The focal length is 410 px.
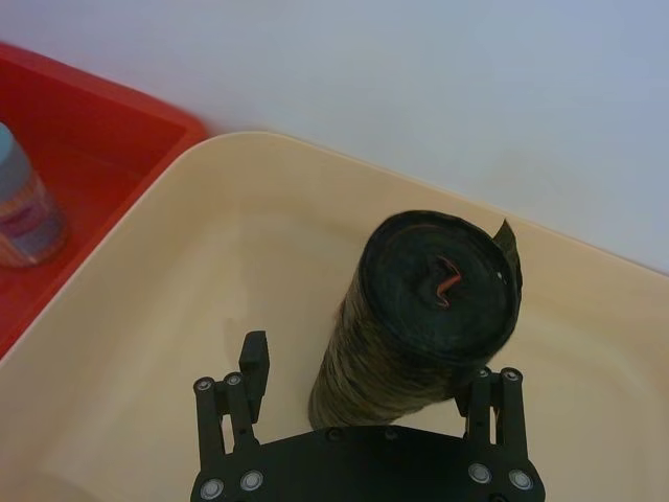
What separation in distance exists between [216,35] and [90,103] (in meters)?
0.098

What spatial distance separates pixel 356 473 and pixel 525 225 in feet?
0.594

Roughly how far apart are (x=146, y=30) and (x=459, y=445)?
26.5 centimetres

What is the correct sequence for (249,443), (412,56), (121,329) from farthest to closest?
1. (121,329)
2. (412,56)
3. (249,443)

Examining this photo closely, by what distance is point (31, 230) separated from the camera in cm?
23.4

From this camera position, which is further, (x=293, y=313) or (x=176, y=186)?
(x=293, y=313)

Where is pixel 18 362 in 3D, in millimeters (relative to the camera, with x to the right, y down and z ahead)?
(-127, 44, 162)

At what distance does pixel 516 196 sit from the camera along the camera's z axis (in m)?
0.225

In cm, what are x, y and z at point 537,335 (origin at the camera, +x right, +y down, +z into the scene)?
(13.3, 5.6, 27.0)

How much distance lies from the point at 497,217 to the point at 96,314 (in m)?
0.217

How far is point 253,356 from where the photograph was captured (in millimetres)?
156

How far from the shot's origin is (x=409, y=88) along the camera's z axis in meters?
0.202

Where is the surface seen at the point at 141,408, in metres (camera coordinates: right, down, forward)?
(-0.107, 0.086, 0.223)

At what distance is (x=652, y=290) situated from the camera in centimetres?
23.1

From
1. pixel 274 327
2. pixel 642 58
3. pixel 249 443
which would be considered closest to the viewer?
pixel 249 443

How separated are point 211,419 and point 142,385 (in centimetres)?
12.2

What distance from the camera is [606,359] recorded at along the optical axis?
0.868 ft

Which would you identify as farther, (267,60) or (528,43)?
(267,60)

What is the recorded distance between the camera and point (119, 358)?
0.226 m

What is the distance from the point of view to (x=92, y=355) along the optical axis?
0.677ft

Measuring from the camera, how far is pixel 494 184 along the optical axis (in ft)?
0.738

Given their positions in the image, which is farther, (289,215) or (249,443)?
(289,215)

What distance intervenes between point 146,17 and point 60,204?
13.3cm
